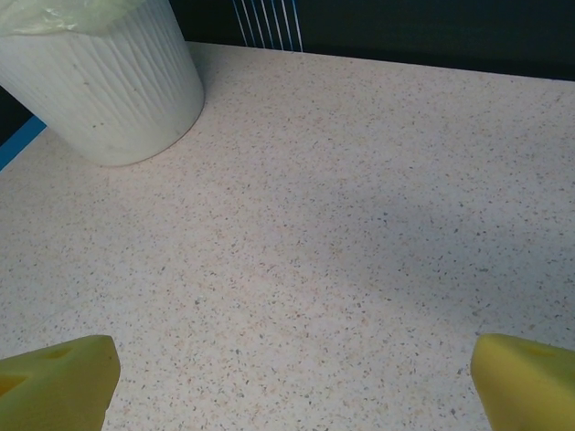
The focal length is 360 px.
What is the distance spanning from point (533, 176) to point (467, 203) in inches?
2.96

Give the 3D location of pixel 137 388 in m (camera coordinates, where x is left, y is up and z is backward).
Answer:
(0.143, -0.165, -0.337)

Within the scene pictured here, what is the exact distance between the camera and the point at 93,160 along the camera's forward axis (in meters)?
0.517

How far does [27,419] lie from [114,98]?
1.419ft

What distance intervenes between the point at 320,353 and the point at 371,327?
0.171 feet

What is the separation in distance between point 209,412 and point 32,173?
47.7cm

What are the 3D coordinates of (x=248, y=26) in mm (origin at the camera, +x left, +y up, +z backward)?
(66, 318, -603)

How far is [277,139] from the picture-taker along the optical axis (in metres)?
0.482

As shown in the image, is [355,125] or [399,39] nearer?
[355,125]

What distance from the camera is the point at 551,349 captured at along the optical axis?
0.260 ft

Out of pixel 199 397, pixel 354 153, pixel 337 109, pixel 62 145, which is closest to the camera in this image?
pixel 199 397

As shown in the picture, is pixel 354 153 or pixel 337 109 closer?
pixel 354 153

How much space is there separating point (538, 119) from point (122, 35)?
47.5cm

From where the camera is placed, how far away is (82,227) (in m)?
0.469

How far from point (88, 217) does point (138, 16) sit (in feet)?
0.850

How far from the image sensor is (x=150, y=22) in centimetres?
40.9

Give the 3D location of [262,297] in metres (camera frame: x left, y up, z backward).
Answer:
(0.025, -0.083, -0.362)

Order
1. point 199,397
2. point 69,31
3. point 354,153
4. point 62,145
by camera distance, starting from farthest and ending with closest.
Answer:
1. point 62,145
2. point 354,153
3. point 69,31
4. point 199,397

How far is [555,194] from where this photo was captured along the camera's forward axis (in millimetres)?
356

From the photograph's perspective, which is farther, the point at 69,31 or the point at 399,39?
the point at 399,39

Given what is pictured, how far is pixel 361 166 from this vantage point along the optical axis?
1.401 feet

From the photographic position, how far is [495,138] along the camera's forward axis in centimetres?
40.8

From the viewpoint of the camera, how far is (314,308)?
344mm
